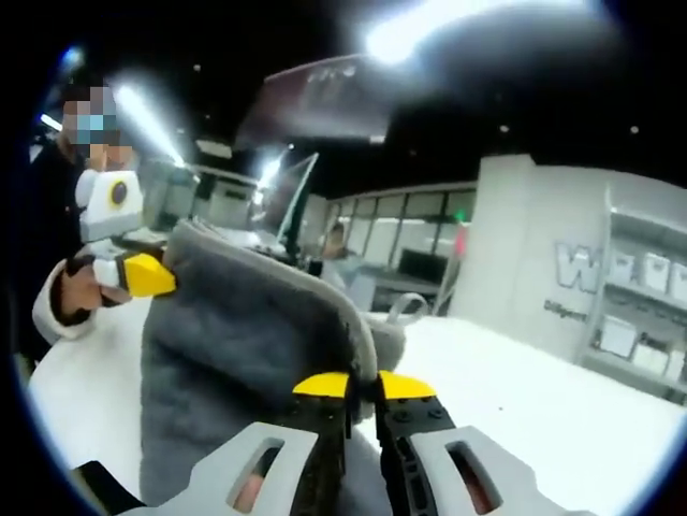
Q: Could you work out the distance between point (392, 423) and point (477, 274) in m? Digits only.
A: 2.66
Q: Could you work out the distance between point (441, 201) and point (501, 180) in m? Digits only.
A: 1.43
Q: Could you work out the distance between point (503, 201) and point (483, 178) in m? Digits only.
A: 0.42
